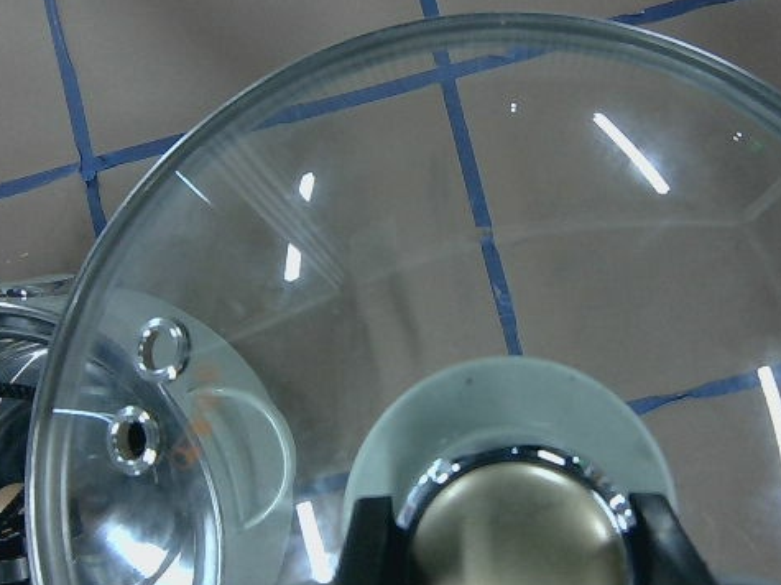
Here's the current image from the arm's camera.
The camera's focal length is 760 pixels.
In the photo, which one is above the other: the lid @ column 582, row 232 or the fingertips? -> the lid @ column 582, row 232
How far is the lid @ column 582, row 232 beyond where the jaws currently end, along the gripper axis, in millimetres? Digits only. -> 319
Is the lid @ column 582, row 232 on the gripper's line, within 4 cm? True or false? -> false
